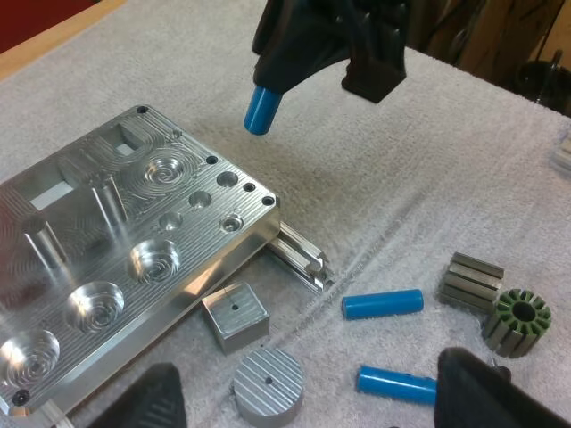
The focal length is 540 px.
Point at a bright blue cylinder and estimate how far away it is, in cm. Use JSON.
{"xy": [264, 102], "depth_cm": 32.5}
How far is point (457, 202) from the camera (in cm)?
52.5
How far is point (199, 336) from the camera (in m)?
0.434
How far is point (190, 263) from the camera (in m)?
0.408
